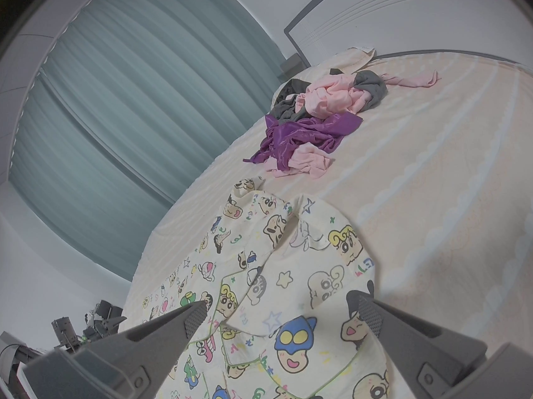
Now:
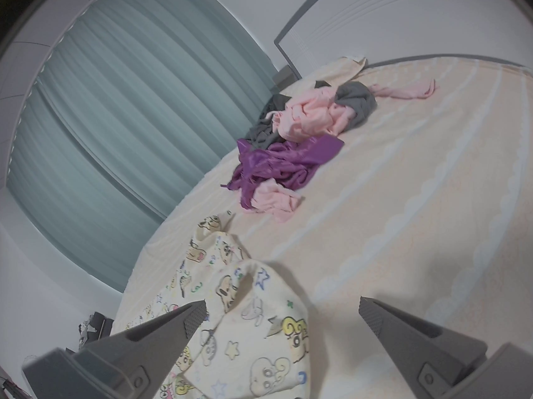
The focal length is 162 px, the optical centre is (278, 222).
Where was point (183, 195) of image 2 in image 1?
[192, 180]
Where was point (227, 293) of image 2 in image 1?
[275, 230]
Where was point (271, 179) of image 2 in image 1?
[308, 143]
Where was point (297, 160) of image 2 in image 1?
[325, 131]
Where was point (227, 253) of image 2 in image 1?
[269, 204]
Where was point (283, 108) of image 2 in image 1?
[303, 91]
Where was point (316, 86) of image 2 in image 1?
[332, 73]
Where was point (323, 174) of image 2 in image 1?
[348, 142]
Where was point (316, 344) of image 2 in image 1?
[367, 250]
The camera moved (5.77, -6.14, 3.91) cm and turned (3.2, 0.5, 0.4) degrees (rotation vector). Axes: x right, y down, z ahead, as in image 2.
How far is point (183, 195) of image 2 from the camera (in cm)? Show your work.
In image 1: (192, 180)
Lens distortion: too large to triangulate
Depth ≈ 139.1 cm
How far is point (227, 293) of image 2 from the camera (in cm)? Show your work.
In image 1: (275, 230)
Lens distortion: too large to triangulate
Depth ≈ 18.2 cm
